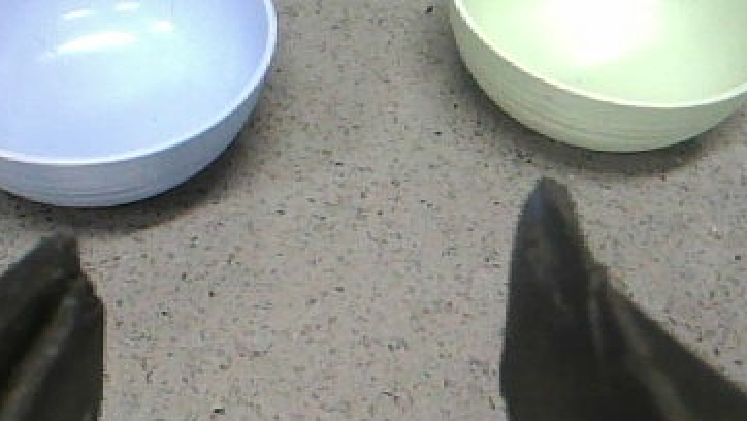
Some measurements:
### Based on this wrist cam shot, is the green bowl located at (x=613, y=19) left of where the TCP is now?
No.

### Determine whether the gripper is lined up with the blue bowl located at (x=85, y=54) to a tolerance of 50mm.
No.

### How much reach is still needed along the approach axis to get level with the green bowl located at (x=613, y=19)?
Depth-wise, along the approach, the green bowl located at (x=613, y=19) lies in front of the fingers by 344mm.

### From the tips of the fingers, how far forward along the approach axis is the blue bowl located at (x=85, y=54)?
The remaining forward travel before the fingers are even with the blue bowl located at (x=85, y=54) is 302mm.

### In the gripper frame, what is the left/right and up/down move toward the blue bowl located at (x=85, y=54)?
Aligning the claw with the blue bowl located at (x=85, y=54) in the tool frame takes 93mm left and 61mm down.

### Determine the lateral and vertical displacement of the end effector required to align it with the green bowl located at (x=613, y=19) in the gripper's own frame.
To center the green bowl located at (x=613, y=19) on the tool axis, the gripper moves 137mm right and 60mm down.

